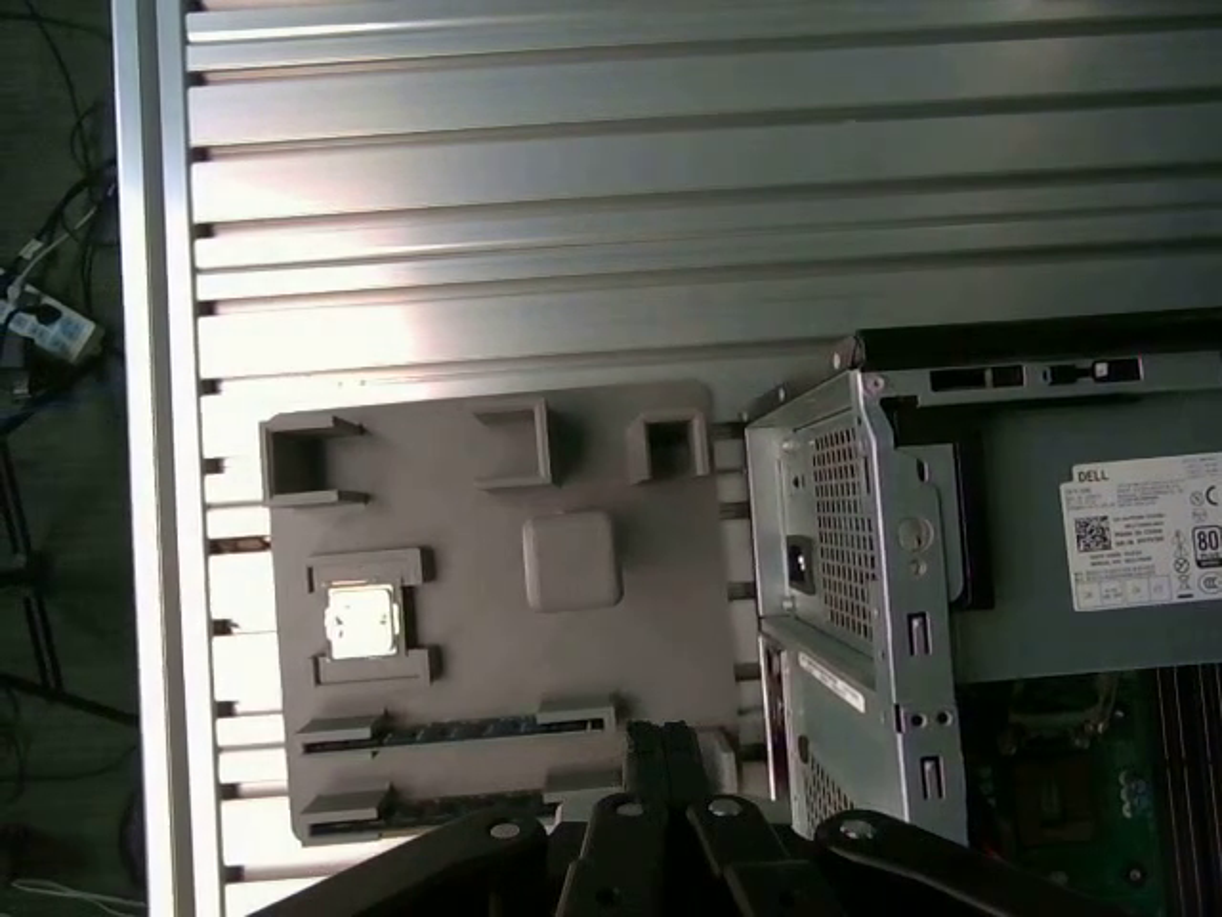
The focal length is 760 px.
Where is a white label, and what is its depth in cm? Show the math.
Position in the image: (1142, 520)
Edges: (1140, 461), (1153, 604)
Size in the image = sqrt((1153 - 1140)^2 + (604 - 461)^2) = 144 px
Real size ≈ 4.2 cm
Depth = focal length * real size / size in the image = 760 * 4.2 / 144 = 22.2 cm
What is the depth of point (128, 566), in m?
1.19
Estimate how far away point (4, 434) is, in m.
1.10
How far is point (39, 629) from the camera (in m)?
1.16
